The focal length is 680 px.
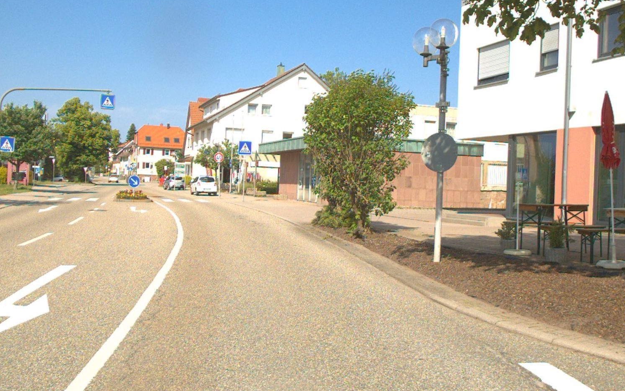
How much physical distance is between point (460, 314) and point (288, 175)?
119 ft

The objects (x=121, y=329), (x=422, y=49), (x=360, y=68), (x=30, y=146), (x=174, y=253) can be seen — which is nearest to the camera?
(x=121, y=329)

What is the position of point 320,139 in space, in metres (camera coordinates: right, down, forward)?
(0.21, -1.41, 17.90)

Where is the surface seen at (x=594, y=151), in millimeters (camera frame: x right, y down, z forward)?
(7287, -1078, 17684)

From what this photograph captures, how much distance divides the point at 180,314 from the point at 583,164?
13.7 m

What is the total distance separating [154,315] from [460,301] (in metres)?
3.54

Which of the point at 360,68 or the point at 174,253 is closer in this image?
the point at 174,253

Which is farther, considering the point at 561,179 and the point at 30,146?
the point at 30,146

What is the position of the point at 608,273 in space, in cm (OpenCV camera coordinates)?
(382, 95, 891)

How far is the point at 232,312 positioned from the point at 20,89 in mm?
34940

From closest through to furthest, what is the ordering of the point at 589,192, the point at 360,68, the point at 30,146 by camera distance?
the point at 360,68 → the point at 589,192 → the point at 30,146

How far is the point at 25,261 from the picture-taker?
36.3 feet

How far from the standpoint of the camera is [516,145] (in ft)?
69.3

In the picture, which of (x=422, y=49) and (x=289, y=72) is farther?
(x=289, y=72)

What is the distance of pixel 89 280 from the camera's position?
9225mm

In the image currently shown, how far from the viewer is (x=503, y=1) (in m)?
7.61

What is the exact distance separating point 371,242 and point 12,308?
841cm

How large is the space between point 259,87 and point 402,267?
60514 mm

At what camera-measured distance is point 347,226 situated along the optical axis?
17.7 meters

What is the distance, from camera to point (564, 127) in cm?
1873

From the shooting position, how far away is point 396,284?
9.56 m

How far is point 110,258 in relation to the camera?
11.7m

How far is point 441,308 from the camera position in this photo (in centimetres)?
795
